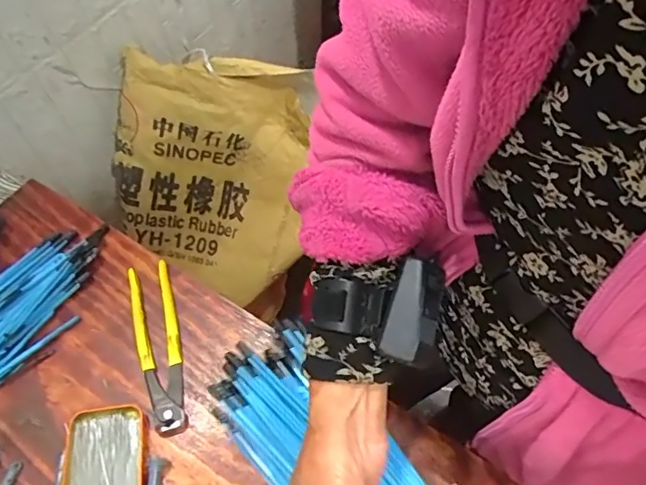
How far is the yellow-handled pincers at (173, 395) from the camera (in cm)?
57.3
